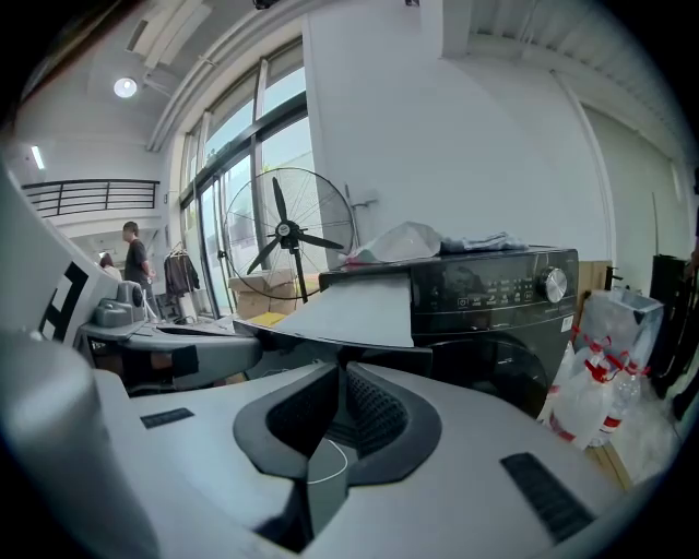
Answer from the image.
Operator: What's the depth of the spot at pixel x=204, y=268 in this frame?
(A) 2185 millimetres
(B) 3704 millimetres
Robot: A
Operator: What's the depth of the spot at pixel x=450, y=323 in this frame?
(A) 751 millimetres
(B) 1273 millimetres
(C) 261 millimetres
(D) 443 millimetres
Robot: C
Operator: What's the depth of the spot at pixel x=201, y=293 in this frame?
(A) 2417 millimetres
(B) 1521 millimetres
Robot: A
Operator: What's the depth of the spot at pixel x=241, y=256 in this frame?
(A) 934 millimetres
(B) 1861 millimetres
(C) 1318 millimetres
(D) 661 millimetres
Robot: B
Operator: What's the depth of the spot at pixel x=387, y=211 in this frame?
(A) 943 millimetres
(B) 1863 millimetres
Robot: A
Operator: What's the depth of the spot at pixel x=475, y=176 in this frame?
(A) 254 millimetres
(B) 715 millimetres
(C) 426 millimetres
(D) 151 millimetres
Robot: B
